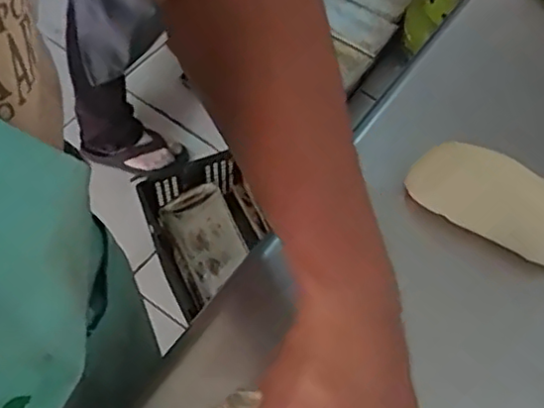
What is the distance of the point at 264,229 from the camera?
1366 millimetres

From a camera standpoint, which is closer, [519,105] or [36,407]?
[36,407]

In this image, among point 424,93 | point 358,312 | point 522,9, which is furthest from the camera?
point 424,93

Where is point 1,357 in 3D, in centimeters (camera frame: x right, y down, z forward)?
(-11.0, 6.3, 25.9)

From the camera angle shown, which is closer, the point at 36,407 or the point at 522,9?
the point at 36,407

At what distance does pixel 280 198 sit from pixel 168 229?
111.6 cm

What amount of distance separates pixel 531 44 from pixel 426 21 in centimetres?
109.1

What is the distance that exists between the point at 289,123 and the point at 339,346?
0.341 feet

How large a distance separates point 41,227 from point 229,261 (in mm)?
1114

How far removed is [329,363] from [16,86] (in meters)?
0.160

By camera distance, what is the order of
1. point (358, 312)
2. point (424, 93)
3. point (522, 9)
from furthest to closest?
point (424, 93) > point (522, 9) > point (358, 312)

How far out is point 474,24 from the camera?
2.222ft

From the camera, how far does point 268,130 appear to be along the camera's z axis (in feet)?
0.959

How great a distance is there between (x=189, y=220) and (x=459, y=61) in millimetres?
802

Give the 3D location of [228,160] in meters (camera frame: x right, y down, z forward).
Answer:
(-0.095, -0.095, 1.409)

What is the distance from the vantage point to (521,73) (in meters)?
0.636

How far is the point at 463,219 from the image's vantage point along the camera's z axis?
43.5 centimetres

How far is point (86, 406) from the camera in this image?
1.457 ft

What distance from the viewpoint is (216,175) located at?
4.654 ft

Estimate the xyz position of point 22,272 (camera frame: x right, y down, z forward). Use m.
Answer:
(-0.089, 0.025, 0.228)

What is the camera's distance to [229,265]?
4.348 ft

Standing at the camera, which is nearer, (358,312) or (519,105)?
(358,312)

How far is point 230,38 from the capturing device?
0.978ft
